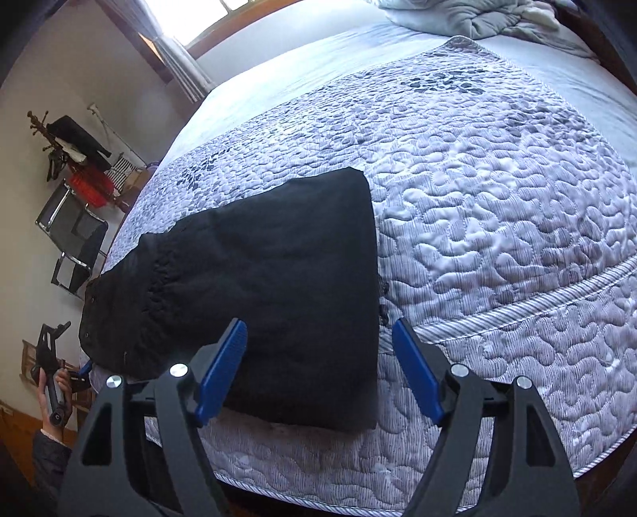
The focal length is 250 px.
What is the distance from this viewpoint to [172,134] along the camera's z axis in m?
1.872

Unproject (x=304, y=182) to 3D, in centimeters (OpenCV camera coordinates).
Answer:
(-1.5, -7.5, 22.5)

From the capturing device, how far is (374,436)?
14.5 centimetres

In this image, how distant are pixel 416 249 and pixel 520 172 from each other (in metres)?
0.149

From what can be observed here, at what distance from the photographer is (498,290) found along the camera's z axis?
0.519ft

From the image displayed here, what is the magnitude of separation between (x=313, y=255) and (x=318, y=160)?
0.642ft

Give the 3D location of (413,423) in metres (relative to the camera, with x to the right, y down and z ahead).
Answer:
(0.066, 0.116, 0.139)

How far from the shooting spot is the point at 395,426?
0.468ft

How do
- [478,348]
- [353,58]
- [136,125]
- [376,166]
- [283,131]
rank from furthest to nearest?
1. [136,125]
2. [353,58]
3. [283,131]
4. [376,166]
5. [478,348]

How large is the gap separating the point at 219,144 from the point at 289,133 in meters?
0.277

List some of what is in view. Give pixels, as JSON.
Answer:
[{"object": "pants", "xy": [270, 286]}]

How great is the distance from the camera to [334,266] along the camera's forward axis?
0.577 ft

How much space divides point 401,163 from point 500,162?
0.384 feet

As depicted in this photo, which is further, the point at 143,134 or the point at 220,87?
the point at 143,134

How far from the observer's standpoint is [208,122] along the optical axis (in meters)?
0.810

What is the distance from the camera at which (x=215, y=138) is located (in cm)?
64.0

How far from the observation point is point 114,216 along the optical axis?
5.348ft

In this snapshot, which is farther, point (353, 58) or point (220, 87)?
point (220, 87)
